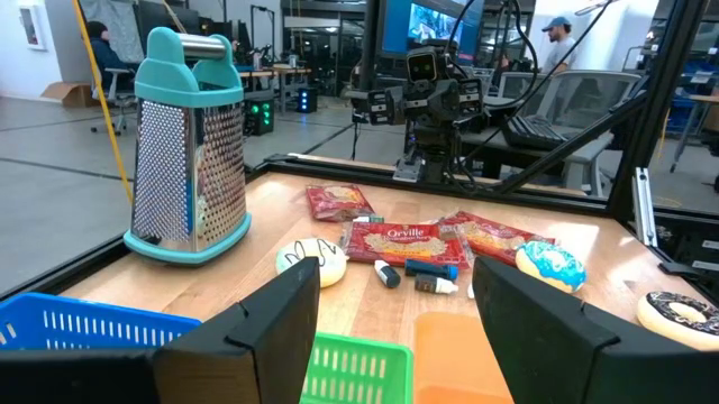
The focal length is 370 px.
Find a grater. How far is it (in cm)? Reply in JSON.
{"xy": [191, 217], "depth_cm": 40.9}
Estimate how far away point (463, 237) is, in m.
0.535
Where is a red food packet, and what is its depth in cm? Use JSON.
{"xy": [338, 202], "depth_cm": 64.7}
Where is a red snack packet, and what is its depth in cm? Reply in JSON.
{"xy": [495, 240], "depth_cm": 53.6}
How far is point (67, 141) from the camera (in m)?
3.901
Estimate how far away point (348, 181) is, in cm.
78.8
